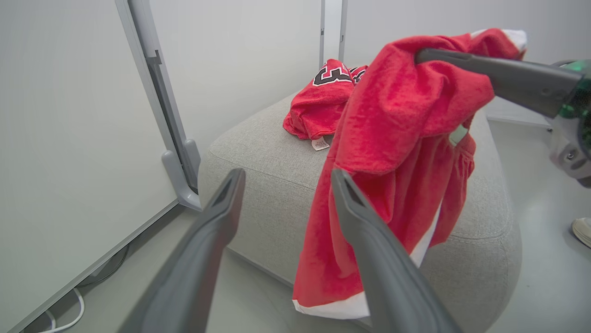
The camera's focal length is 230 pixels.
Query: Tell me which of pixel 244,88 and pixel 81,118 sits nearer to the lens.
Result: pixel 81,118
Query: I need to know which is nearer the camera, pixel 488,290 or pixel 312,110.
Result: pixel 488,290
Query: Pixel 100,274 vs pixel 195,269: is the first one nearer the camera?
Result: No.
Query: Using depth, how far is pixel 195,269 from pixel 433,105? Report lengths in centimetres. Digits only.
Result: 13.8
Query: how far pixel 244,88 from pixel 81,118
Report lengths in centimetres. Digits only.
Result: 53.4
